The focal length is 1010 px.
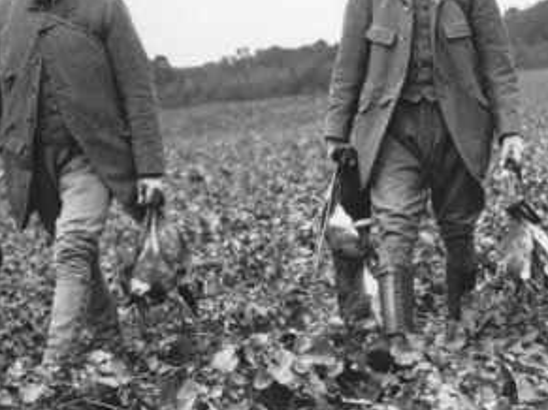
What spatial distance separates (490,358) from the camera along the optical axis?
436cm

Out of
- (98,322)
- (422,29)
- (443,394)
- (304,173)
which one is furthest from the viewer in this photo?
(304,173)

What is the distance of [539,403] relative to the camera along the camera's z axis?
420 cm

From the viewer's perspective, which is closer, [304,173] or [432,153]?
[432,153]

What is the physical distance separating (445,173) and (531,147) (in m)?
10.7

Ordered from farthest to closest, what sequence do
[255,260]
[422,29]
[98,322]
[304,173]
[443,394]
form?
[304,173], [255,260], [98,322], [422,29], [443,394]

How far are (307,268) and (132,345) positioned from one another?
227cm

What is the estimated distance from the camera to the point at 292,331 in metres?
4.72

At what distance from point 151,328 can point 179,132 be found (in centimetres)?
3146

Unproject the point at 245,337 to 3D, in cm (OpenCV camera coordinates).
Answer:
(-14, 67, 518)

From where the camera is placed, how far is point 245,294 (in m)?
6.86

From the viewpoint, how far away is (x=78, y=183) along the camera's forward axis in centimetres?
516

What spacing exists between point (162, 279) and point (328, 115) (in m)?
1.19

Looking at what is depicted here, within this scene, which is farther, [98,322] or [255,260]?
[255,260]

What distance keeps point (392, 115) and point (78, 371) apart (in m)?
1.91

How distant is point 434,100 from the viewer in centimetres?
480

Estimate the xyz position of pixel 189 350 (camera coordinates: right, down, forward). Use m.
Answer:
(-0.43, 0.75, 5.26)

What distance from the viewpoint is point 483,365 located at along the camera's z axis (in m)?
4.29

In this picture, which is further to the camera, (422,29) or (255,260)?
(255,260)

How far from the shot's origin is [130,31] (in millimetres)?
5249

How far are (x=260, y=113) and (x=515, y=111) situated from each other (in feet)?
127

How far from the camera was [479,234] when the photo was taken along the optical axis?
7.86 m

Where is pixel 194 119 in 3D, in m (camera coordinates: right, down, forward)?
(-3.34, -3.65, 43.38)
